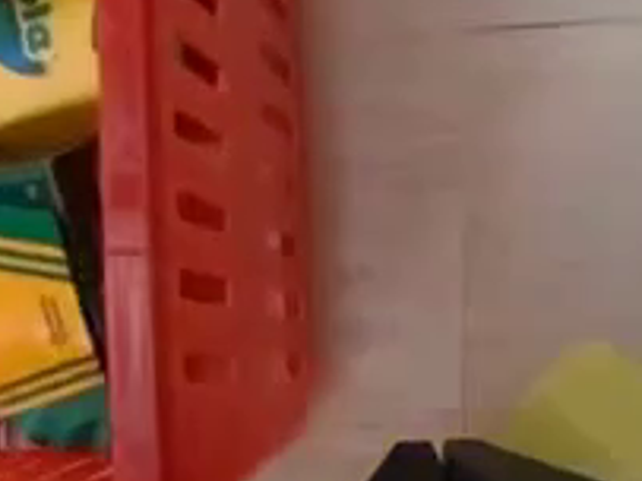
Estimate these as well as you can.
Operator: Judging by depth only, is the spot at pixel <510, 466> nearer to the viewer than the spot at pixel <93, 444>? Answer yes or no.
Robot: Yes
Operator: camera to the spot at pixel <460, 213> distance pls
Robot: Approximately 5.0 in
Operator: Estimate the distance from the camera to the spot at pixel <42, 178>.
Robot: Approximately 4.7 in
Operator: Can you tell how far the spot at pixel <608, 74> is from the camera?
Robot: Approximately 4.8 in
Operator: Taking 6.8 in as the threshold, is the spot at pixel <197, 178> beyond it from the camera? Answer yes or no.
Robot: No
